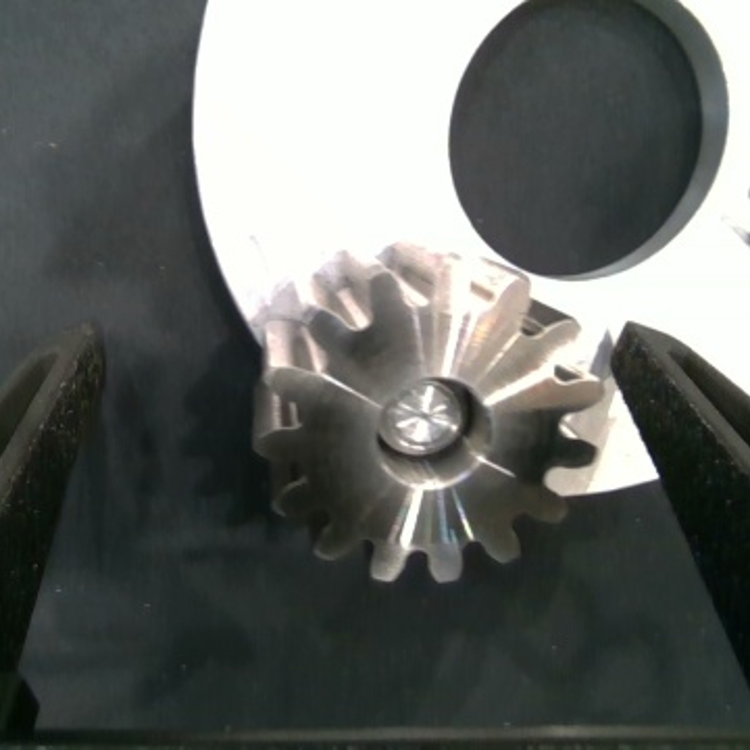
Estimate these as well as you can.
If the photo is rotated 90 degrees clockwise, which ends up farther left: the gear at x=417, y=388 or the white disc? the gear
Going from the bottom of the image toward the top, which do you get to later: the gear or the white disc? the white disc
